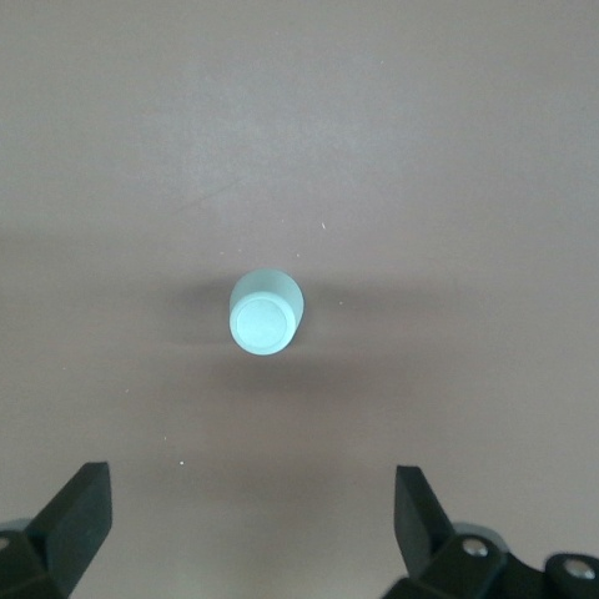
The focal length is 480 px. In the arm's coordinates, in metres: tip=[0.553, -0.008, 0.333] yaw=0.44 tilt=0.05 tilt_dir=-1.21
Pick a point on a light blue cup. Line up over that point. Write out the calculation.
Light blue cup: at (266, 305)
Where the gripper would land: (275, 323)
Gap right in the image ≈ -0.008 m
Gap up in the image ≈ 0.016 m
Image right, in the arm's axes = (cos(yaw), sin(yaw)) = (cos(0.44), sin(0.44)) = (0.905, 0.426)
Image up, in the arm's axes = (-sin(yaw), cos(yaw)) = (-0.426, 0.905)
Move = gap right × image right + gap up × image up = -0.008 × (0.905, 0.426) + 0.016 × (-0.426, 0.905) = (-0.014, 0.011) m
Goal = tip + move = (0.553, -0.008) + (-0.014, 0.011) = (0.539, 0.003) m
Length of the move = √((-0.014)² + 0.011²) = 0.018 m
Lined up already (within 0.02 m)? 0.018 < 0.02, so yes
